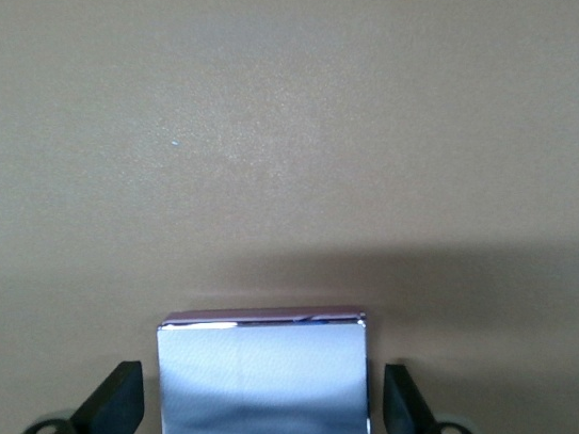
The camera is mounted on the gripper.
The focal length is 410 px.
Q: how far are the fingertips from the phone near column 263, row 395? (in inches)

Around 0.8 in

